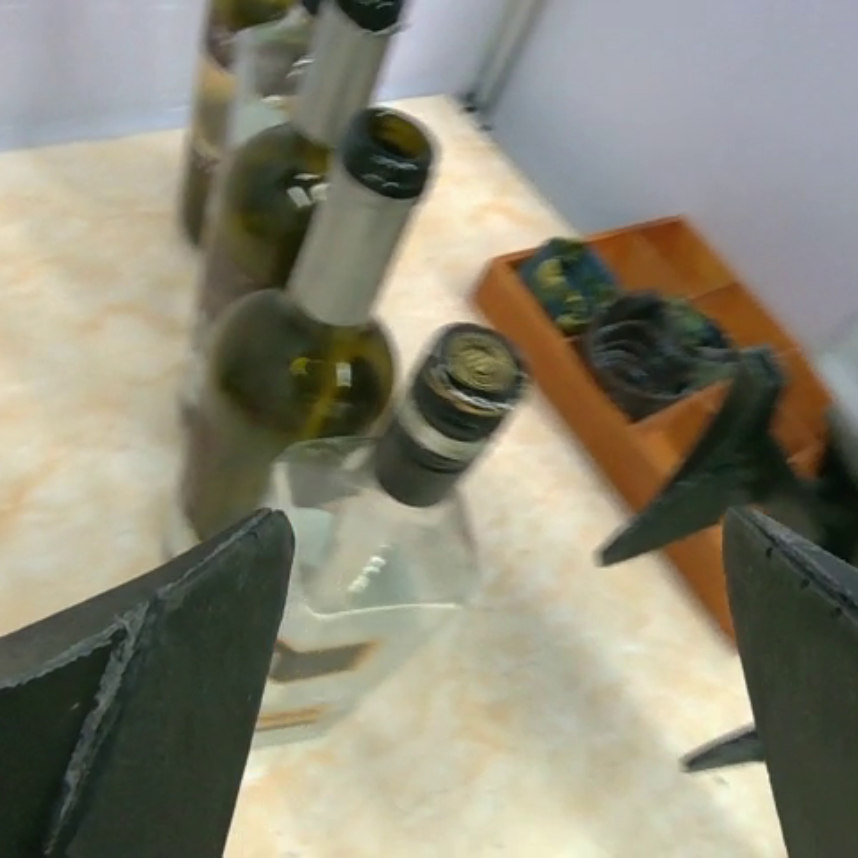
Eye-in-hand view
Can you measure the black cap @ (388,143) to the wine bottle @ (299,365) in metres? Digits only.
=> 0.09
0.06 m wide hole, the black cap @ (388,143) pass or not
Answer yes or no.
=> Yes.
